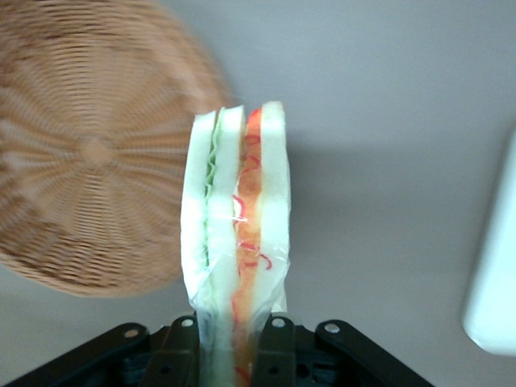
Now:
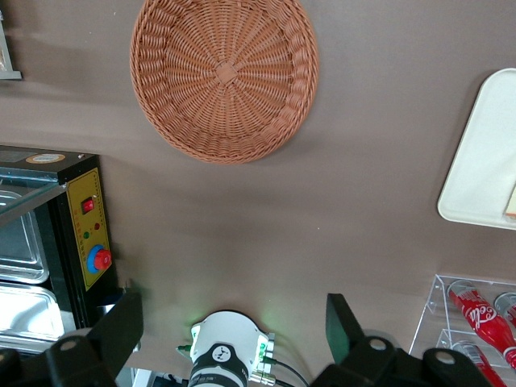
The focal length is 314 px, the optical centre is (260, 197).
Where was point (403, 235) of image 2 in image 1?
[417, 370]
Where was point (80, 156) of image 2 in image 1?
out of view
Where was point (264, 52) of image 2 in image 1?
[154, 116]
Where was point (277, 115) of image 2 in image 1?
hidden
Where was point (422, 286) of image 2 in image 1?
out of view
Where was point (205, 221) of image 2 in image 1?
hidden
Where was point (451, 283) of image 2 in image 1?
out of view
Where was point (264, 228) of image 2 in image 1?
hidden
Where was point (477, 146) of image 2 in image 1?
out of view
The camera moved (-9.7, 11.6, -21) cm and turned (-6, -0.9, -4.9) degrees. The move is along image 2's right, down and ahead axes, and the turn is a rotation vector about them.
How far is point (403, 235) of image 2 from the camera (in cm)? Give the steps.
Match in image 1: (417, 370)
Lens distortion: small
With the camera's turn undone = (417, 370) rotated by (6, 0.9, 4.9) degrees = (402, 343)
Parallax in y = 343 - 235 = 108 px
Pixels from centre = 343 - 197 = 146 px
Depth = (focal length * move down - pixels from centre * move ahead) / parallax = (314 * 11.6 - 146 * (-21)) / 108 = (3642.4 - (-3066)) / 108 = 6708.4 / 108 = 62.1 cm
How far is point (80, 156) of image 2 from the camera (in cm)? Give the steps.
Match in image 1: out of view, so can't triangulate
Depth by eye ~ 58.6 cm
